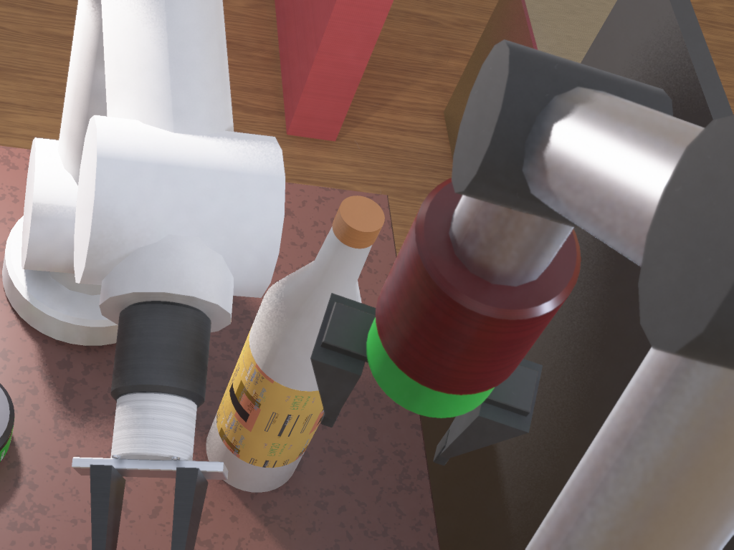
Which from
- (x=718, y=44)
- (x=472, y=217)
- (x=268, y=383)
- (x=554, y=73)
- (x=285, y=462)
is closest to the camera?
(x=554, y=73)

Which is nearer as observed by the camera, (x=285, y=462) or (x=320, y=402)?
(x=320, y=402)

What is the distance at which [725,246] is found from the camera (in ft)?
0.94

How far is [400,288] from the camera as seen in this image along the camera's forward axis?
0.55 meters

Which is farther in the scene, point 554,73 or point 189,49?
point 189,49

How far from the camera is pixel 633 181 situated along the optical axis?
36.3 cm

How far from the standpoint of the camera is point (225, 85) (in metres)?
0.83

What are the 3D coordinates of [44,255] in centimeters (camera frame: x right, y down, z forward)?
(-24.5, -1.5, 98.3)

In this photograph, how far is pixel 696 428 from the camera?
0.32 metres

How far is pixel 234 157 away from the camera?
782 mm

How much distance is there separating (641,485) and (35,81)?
6.527 feet

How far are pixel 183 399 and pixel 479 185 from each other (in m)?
0.34

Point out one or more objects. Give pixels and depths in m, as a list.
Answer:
- bottle (279, 361): 0.895 m

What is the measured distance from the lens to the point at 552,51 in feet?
6.81

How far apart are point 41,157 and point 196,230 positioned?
0.26 m

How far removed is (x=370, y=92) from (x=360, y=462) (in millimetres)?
1438

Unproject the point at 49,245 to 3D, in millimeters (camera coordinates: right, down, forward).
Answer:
(-239, -22, 978)

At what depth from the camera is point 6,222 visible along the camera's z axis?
1.11 m
